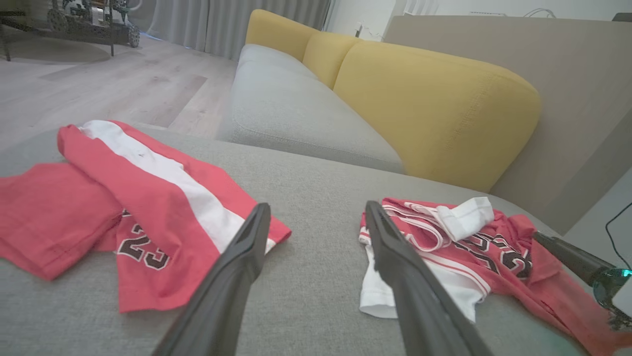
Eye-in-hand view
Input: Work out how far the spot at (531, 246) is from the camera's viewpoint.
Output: 31.5 cm
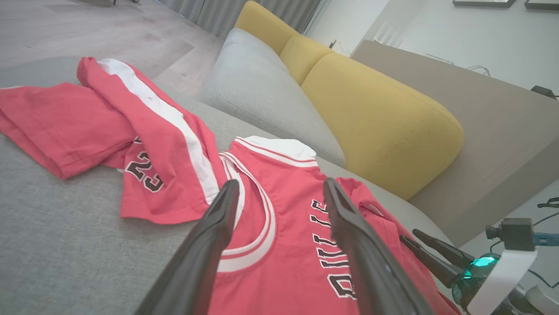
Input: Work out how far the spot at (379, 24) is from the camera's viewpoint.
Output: 167.2 cm
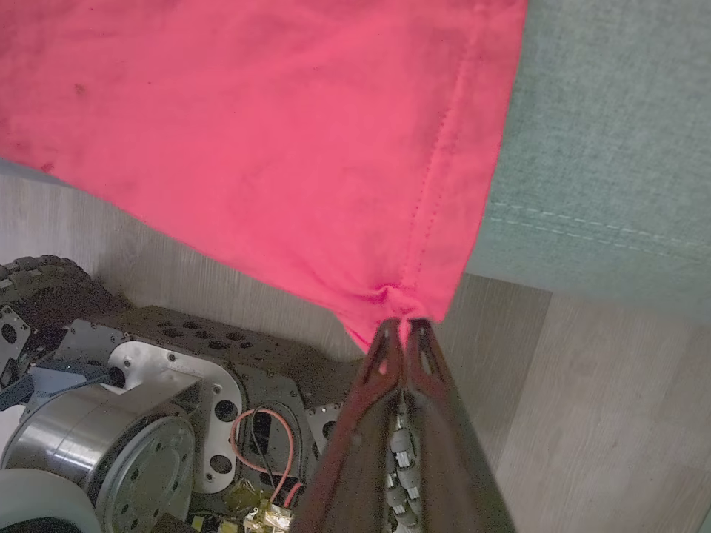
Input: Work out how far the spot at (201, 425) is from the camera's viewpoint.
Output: 47.6 cm
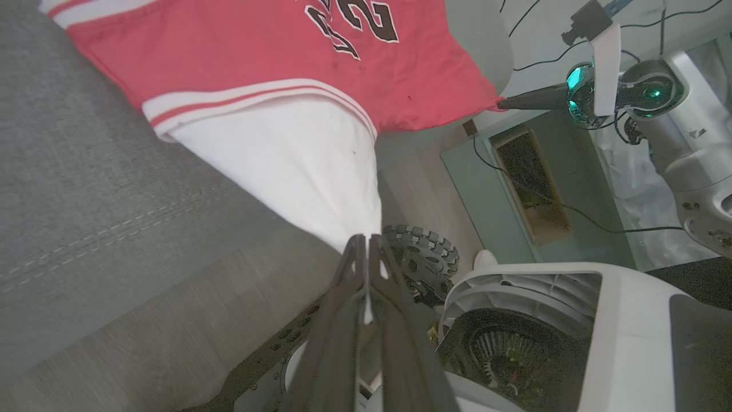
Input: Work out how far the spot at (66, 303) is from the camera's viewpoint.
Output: 16.0 cm
